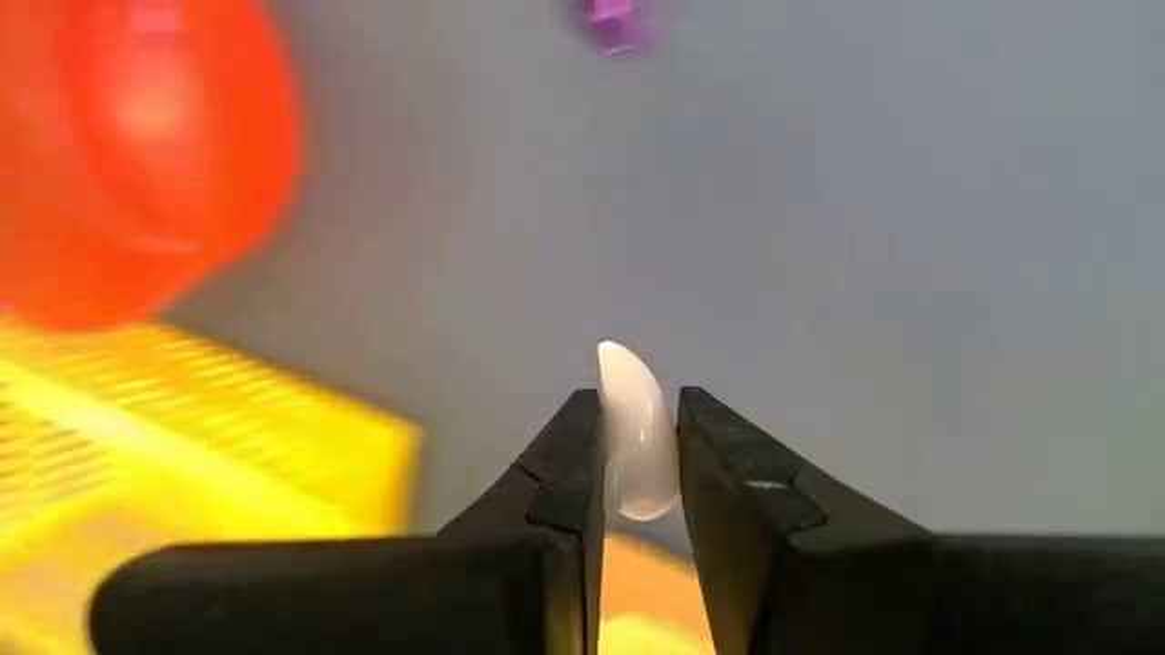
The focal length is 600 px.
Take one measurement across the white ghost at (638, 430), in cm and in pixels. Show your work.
Real size ≈ 3.0 cm
Edge pixels: (635, 356), (643, 521)
Apparent size = √((643 − 635)² + (521 − 356)²) = 165 px
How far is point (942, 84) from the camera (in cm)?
12.4
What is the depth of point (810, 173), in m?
0.137
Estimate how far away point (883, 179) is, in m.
0.133
